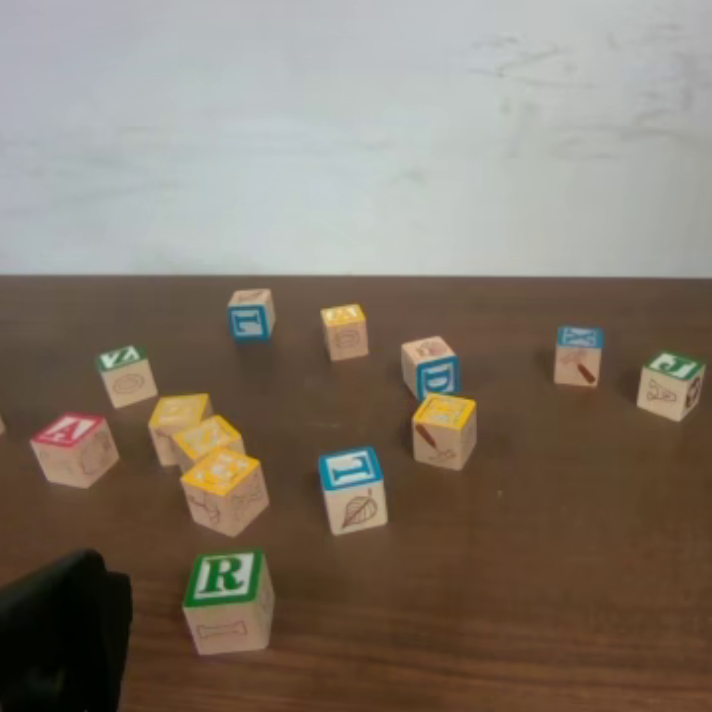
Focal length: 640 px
Operator: is the block located at x=226, y=606 on the gripper's right side
(Y/N)
Robot: N
Operator: how much left or right till im lined up with the cube located at x=349, y=467
Report lengths in cm.
Robot: 4.2 centimetres left
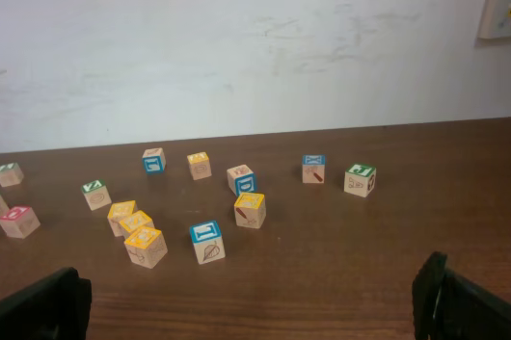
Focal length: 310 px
Operator: is the block located at x=206, y=240 on the gripper's right side
(Y/N)
Robot: N
Operator: how much left or right till im lined up with the cube located at x=361, y=172
Report lengths in cm.
Robot: 16.3 centimetres right
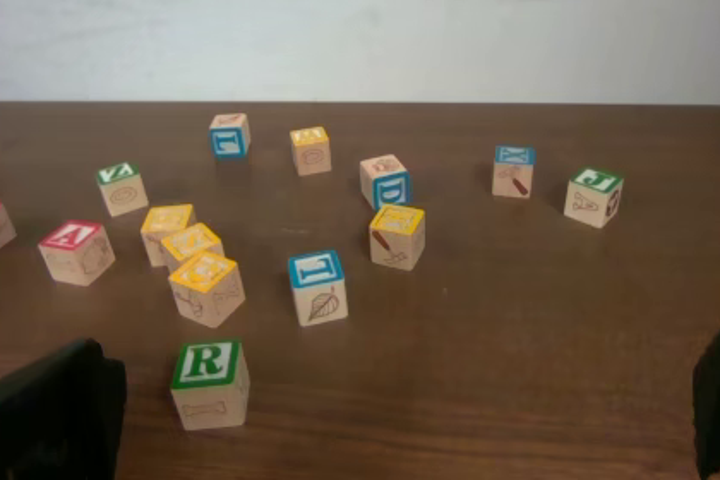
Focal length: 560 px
Operator: is the block located at x=211, y=369 on the gripper's right side
(Y/N)
Robot: N
Operator: how much left or right till im lined up with the cube located at x=314, y=268
Report lengths in cm.
Robot: 4.2 centimetres left
